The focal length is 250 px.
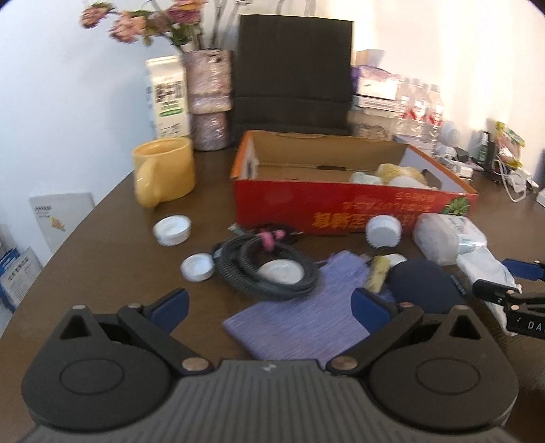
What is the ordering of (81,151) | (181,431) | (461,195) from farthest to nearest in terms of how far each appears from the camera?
1. (81,151)
2. (461,195)
3. (181,431)

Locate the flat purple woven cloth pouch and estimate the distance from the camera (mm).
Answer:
(299, 313), 198 mm

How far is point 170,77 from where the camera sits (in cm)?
43.0

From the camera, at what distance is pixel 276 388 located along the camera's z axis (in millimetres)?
50

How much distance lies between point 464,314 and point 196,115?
1.967 ft

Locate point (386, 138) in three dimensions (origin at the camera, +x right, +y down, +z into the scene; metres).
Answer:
(0.280, -0.215, 0.545)

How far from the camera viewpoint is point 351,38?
41.6 centimetres

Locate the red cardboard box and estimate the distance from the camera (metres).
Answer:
(341, 208), 0.274 metres

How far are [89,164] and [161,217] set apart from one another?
24.83 inches

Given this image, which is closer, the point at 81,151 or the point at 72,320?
the point at 72,320

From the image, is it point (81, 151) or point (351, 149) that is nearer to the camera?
point (351, 149)

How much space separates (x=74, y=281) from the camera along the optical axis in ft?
0.711

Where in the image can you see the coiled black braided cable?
(262, 269)

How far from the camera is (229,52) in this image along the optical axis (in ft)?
1.508

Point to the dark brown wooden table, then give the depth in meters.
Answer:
[112,245], 0.274 meters

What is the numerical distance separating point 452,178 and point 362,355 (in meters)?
0.388

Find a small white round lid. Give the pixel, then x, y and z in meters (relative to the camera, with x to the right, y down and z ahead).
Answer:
(281, 271), at (0.010, 0.041, 0.233)

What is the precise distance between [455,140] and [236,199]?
0.709m

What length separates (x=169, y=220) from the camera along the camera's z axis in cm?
29.1

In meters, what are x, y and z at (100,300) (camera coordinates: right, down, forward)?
(-0.168, 0.072, 0.203)

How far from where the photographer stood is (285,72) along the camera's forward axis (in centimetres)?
47.7

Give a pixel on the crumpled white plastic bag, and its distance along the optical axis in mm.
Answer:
(483,269), 202 mm

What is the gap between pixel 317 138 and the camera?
45.1cm
